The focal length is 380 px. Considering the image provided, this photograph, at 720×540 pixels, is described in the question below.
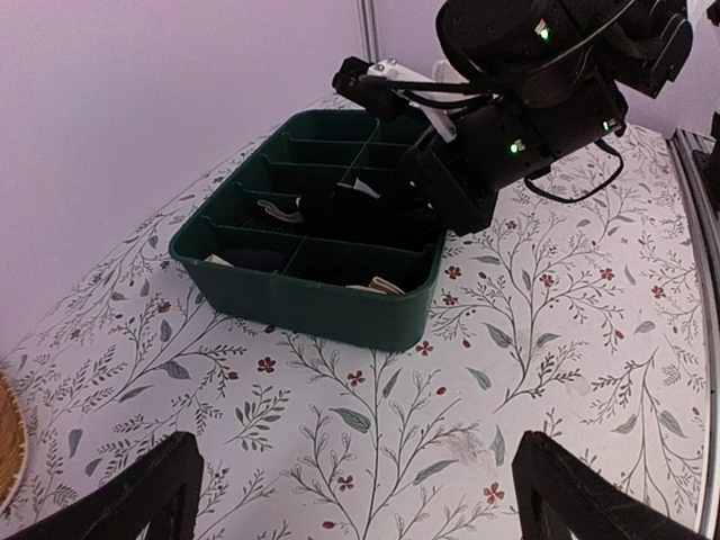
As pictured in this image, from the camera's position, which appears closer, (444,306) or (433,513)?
(433,513)

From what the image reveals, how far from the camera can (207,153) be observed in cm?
57.1

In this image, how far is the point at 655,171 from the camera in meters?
0.470

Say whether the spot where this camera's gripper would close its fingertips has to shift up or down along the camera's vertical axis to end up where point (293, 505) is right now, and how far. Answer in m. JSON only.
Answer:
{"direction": "down", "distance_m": 0.117}

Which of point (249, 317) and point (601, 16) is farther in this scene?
point (249, 317)

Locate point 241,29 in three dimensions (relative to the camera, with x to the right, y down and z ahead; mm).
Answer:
(-192, -390, 537)

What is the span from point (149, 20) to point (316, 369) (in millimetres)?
497

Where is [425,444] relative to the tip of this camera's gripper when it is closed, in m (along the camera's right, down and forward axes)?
(0.050, 0.079, 0.160)

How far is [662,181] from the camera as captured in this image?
1.478 ft

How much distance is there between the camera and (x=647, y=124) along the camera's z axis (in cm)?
61.0

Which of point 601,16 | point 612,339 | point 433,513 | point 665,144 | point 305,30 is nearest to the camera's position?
point 601,16

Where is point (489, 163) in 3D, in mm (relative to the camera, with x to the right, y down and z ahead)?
(85, -65, 230)

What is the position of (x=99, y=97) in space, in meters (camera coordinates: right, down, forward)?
(-0.328, -0.213, 0.382)

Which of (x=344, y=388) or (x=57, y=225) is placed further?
(x=57, y=225)

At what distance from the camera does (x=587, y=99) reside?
17.3 centimetres

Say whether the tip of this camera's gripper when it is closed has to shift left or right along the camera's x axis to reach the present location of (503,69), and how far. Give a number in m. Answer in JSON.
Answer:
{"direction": "right", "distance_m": 0.067}

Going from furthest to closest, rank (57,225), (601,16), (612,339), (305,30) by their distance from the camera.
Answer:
(305,30) > (57,225) > (612,339) > (601,16)

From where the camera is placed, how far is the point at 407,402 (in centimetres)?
28.1

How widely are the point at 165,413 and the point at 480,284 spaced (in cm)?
31.4

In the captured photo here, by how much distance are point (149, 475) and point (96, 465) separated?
0.951ft

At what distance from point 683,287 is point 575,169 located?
24.2cm

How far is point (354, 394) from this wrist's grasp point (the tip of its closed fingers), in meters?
0.203

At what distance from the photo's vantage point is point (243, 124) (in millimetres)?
620

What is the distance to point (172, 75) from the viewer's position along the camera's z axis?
46.6 centimetres

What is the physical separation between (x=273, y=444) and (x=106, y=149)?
422mm

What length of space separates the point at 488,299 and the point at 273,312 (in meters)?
0.194

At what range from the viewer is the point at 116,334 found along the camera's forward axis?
0.358 metres
